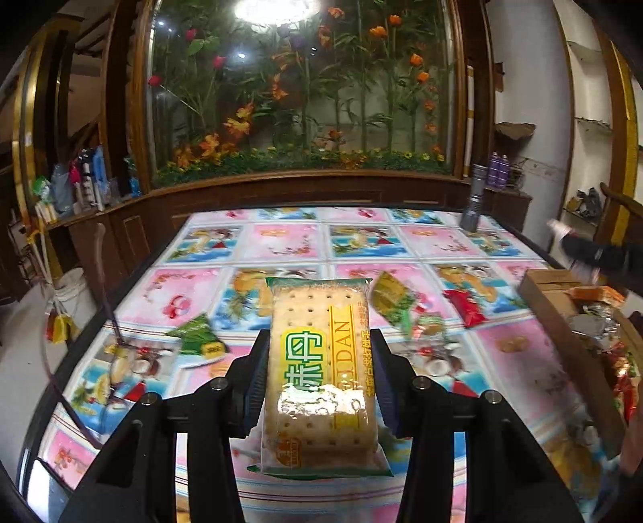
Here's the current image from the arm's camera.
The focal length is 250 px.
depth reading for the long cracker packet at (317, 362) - 10.1 centimeters.
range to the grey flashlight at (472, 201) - 45.4 centimeters.
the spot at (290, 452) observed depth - 7.8 centimeters.
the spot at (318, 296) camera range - 12.4 centimeters.
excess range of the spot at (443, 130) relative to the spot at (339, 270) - 82.7 centimeters.
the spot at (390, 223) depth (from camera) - 49.7 centimeters.
